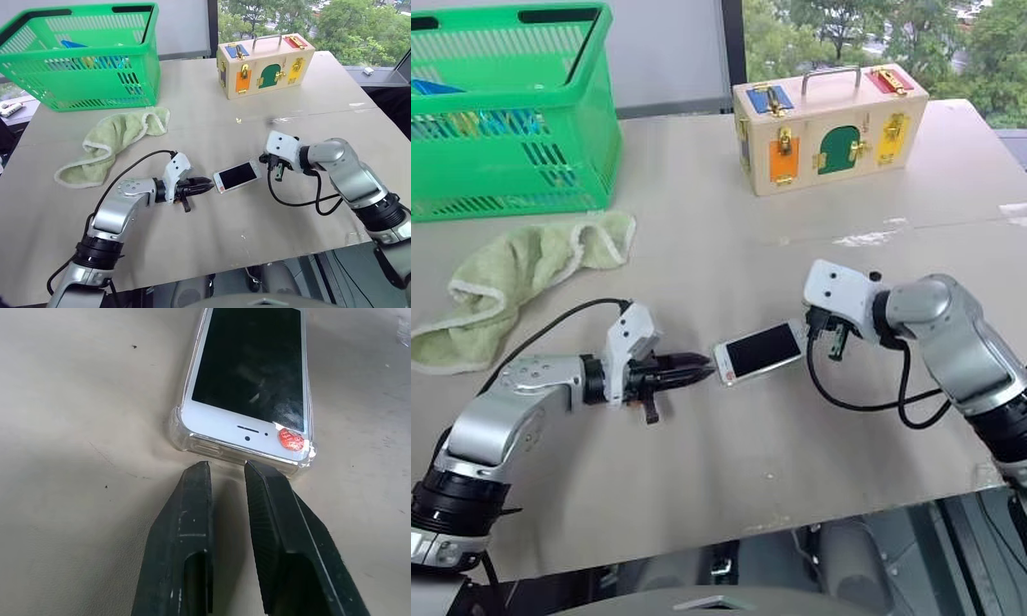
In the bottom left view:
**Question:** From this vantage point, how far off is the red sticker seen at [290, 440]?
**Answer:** The depth is 10.8 centimetres.

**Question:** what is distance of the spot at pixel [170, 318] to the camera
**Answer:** Looks like 13.8 centimetres.

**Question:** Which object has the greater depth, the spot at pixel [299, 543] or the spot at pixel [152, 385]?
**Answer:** The spot at pixel [152, 385] sits farther back.

